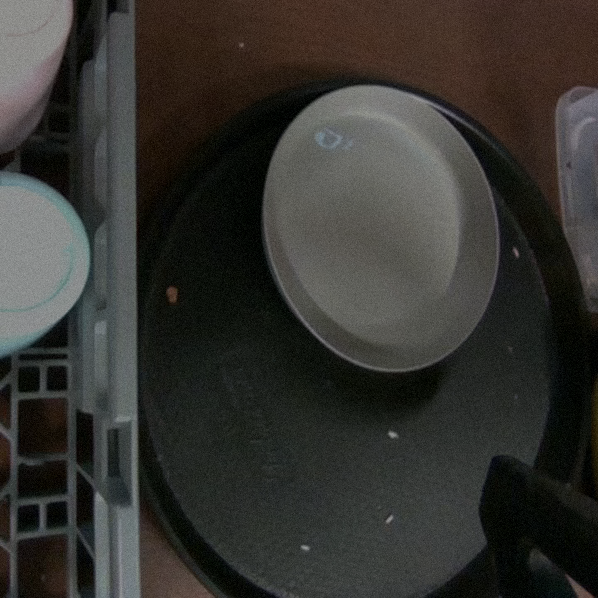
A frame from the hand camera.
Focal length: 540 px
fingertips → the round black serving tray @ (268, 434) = 9.4 inches
